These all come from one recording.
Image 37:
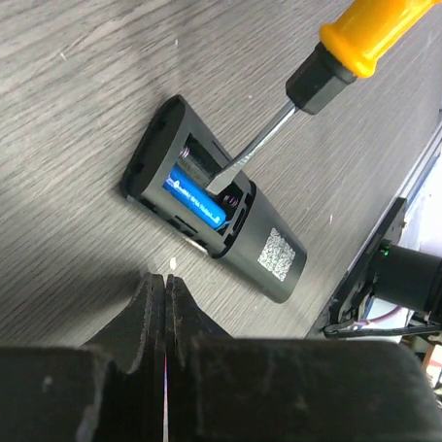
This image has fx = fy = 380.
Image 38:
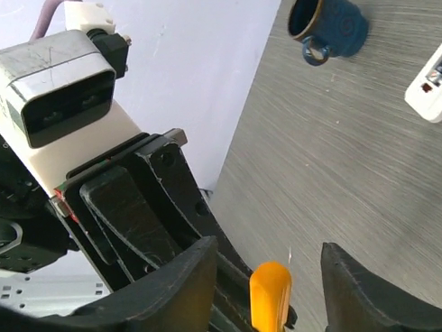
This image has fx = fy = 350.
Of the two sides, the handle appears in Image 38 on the right.
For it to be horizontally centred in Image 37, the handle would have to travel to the left.
